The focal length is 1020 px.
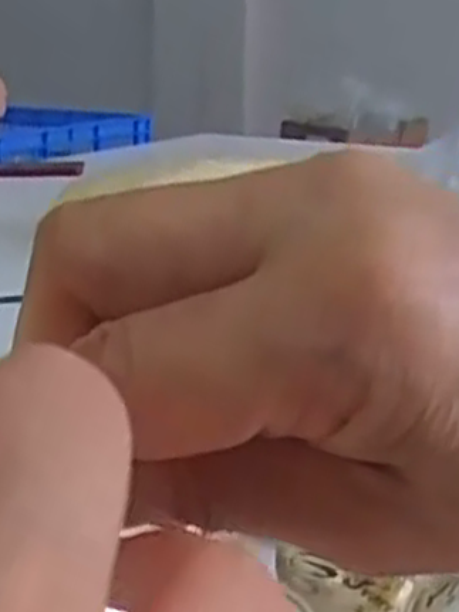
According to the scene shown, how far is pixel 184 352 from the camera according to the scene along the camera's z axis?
139 mm

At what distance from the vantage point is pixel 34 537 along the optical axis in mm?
92

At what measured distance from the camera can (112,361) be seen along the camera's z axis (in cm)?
14.3

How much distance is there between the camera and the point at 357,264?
13.6 cm

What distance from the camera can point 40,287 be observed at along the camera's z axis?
15.5 centimetres

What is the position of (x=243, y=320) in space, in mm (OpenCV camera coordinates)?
(2, 2, 139)

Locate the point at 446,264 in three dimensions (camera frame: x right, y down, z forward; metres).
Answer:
(0.029, -0.005, 0.142)

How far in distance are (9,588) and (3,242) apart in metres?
1.411

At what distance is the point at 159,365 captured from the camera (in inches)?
5.49

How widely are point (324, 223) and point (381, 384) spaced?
24mm

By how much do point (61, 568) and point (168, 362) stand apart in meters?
0.051

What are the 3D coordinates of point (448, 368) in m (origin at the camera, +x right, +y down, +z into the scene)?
(0.029, 0.008, 0.139)

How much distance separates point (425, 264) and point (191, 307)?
0.105ft

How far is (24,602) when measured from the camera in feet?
0.284

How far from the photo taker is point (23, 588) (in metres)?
0.088

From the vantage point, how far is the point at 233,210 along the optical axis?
154 mm
